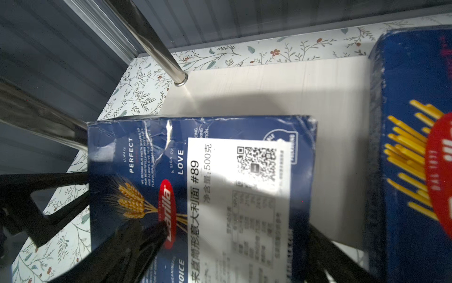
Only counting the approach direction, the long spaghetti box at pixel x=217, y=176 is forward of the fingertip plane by 1.3 centimeters.
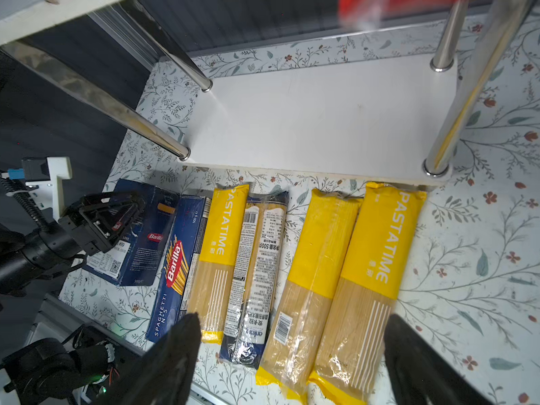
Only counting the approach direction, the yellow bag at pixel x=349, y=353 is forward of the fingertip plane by 12.6 centimeters.
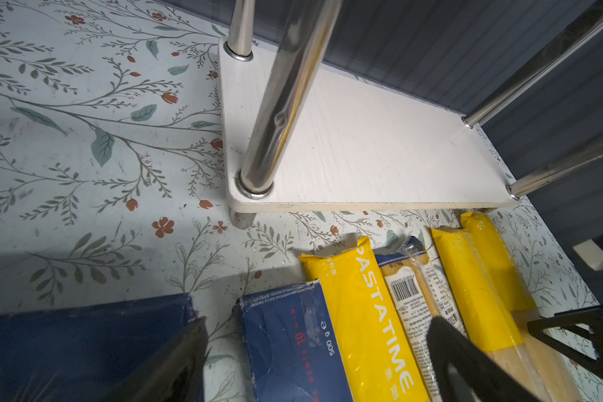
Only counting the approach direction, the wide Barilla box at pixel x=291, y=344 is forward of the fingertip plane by 4.2 centimeters.
